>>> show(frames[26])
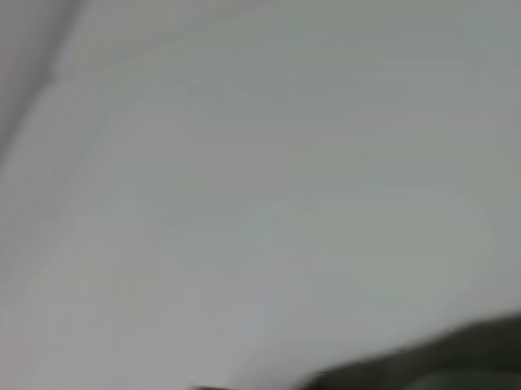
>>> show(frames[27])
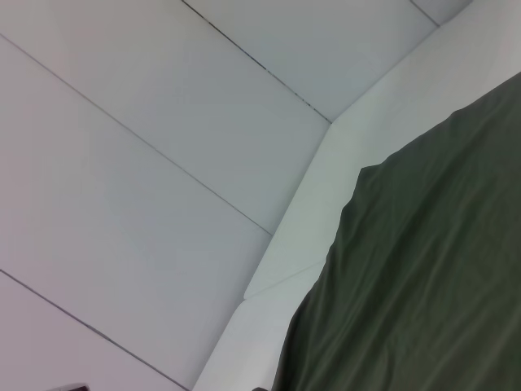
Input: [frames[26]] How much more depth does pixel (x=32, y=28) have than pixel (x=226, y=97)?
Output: 31.9 centimeters
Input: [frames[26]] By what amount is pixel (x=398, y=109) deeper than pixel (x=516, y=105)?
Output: 5.4 centimeters
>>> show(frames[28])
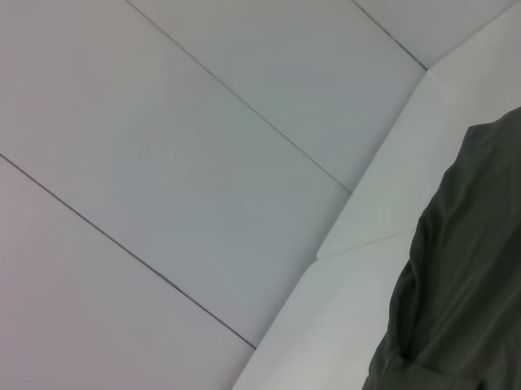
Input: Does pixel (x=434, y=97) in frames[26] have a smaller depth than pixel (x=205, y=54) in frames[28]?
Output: Yes
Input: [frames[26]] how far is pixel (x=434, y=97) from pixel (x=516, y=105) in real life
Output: 4.6 centimeters
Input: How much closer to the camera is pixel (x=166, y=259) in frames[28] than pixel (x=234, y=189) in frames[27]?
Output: 21.5 centimeters
